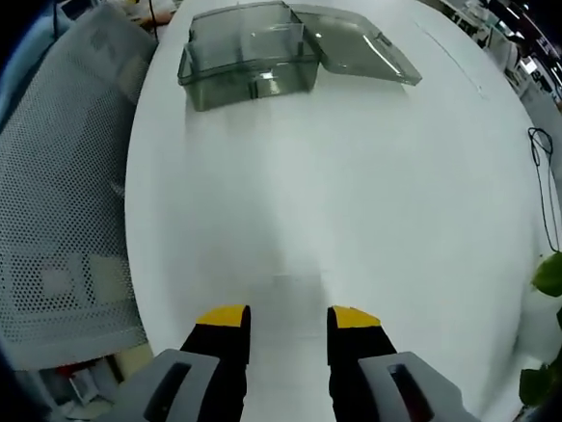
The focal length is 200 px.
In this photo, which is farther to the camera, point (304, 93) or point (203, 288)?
point (304, 93)

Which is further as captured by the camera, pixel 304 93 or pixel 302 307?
pixel 304 93

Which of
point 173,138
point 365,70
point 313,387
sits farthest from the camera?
point 173,138

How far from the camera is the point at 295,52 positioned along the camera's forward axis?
0.604 ft

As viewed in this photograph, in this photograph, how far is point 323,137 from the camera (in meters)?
0.16

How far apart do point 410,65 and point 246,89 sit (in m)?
0.18

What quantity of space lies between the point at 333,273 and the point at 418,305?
0.09m

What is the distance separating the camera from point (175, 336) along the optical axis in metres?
0.12

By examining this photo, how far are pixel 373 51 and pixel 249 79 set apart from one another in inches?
6.14

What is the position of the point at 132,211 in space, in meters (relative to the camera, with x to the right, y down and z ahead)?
(-0.129, -0.001, 0.143)

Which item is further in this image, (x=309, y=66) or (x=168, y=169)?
(x=168, y=169)

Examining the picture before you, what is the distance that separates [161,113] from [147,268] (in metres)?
0.15

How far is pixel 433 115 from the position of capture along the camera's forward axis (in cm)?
17.0

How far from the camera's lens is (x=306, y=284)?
132mm

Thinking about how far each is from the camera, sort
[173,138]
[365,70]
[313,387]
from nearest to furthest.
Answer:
[313,387] → [365,70] → [173,138]

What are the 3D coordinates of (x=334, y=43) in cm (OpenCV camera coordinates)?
(5.6, -18.3, 16.0)

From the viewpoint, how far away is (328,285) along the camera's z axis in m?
0.13

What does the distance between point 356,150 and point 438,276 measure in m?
0.13

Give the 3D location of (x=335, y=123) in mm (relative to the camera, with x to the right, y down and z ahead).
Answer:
(47, -76, 161)

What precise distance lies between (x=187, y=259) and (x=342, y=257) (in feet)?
0.37

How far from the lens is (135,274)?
13.2cm

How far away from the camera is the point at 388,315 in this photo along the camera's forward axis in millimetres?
126

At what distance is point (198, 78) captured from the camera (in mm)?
119
